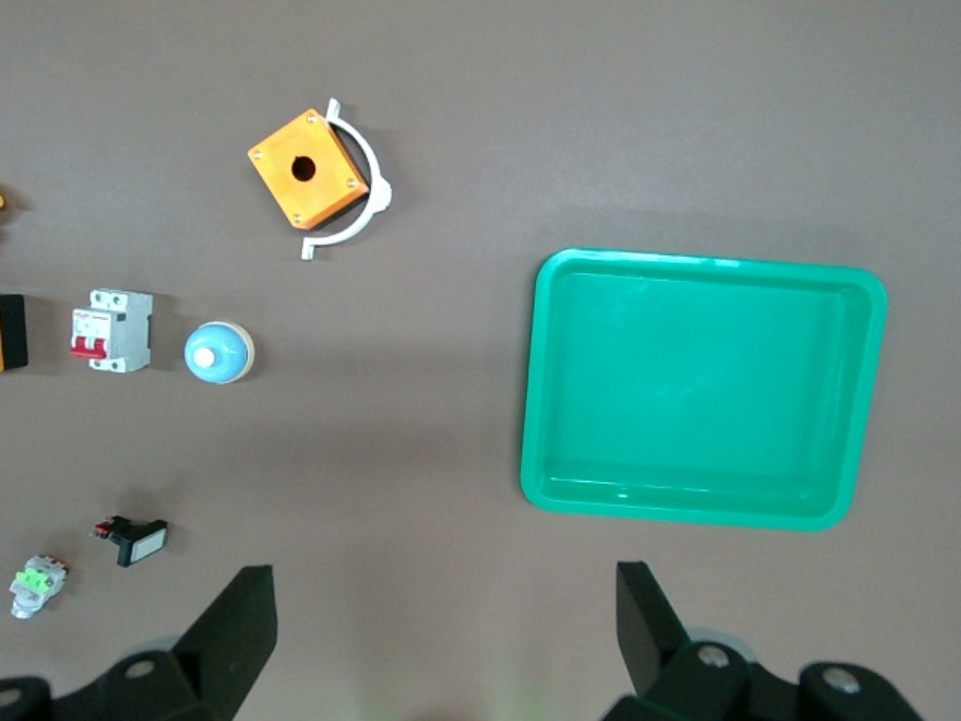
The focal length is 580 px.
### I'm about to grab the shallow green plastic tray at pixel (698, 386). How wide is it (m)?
0.325 m

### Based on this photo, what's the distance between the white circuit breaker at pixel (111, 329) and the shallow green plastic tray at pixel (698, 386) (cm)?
56.6 cm

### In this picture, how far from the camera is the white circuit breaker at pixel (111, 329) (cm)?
53.4 cm

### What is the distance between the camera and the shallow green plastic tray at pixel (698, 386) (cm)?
58.4 cm

